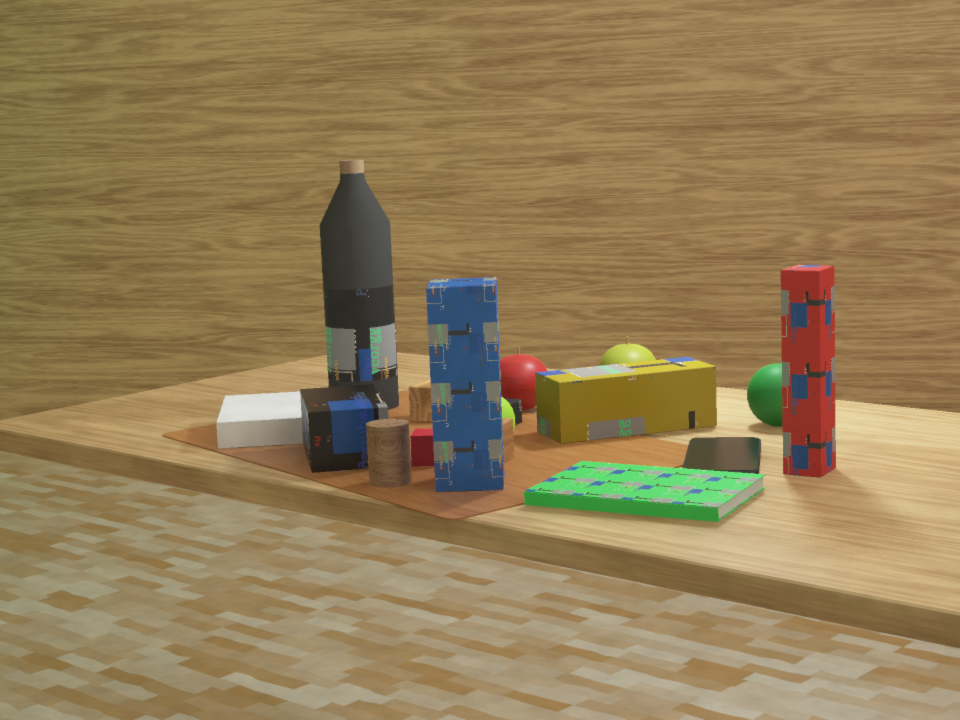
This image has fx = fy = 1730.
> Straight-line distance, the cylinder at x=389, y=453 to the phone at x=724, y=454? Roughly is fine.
About 0.4 m.
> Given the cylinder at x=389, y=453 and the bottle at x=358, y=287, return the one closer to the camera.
The cylinder.
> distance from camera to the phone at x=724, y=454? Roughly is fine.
About 1.8 m.
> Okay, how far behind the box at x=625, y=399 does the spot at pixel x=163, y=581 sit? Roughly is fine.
About 1.9 m.
